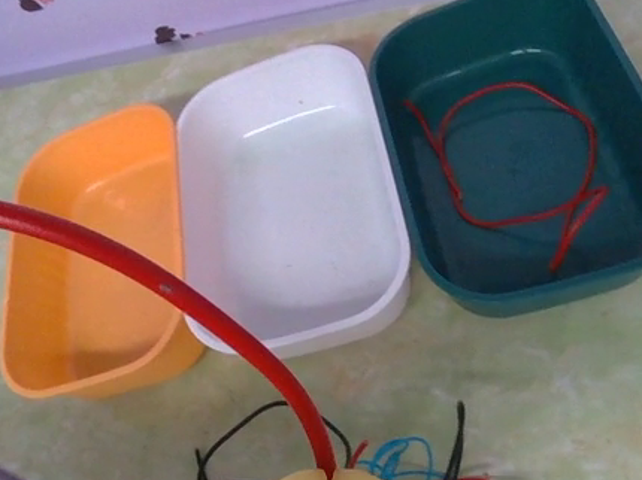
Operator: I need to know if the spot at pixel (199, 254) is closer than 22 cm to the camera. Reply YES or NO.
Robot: NO.
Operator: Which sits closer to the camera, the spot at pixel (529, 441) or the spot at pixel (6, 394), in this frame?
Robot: The spot at pixel (529, 441).
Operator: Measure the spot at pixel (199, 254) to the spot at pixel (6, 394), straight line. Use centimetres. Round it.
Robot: Approx. 23 cm.
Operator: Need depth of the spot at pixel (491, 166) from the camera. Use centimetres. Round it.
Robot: Approx. 45 cm.
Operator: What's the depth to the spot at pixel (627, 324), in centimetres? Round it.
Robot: Approx. 37 cm.
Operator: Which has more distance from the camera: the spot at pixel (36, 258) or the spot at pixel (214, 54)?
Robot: The spot at pixel (214, 54).
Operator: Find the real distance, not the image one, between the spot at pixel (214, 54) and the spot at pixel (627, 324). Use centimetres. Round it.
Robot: Approx. 46 cm.
